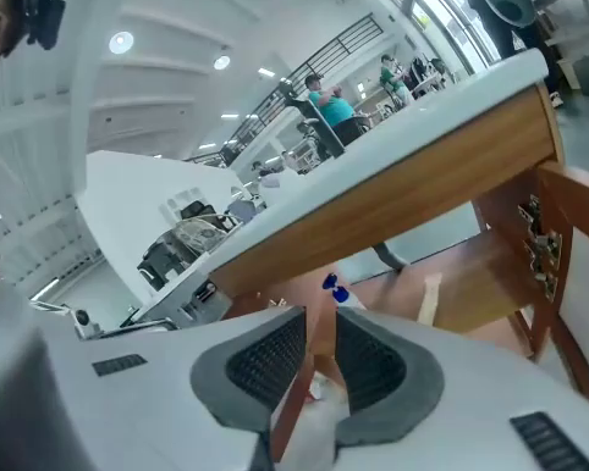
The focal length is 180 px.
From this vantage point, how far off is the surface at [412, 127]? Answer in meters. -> 0.121 m
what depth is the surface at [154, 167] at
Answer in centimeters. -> 360.4 cm
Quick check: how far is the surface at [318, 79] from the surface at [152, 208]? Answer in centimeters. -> 374.1 cm
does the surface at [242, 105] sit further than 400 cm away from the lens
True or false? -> True
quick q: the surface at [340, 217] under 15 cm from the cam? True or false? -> False
